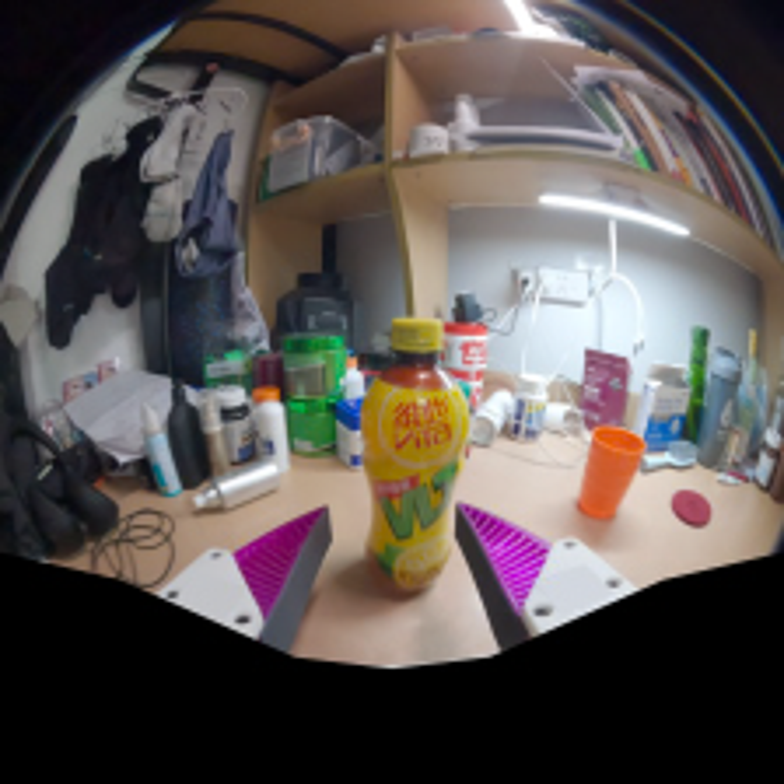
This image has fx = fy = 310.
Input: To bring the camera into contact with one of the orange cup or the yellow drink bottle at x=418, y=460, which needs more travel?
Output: the orange cup
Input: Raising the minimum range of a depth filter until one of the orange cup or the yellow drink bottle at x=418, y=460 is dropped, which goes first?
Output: the yellow drink bottle
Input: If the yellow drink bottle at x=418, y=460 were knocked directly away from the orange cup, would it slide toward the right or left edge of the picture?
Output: left
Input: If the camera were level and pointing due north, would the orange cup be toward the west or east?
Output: east
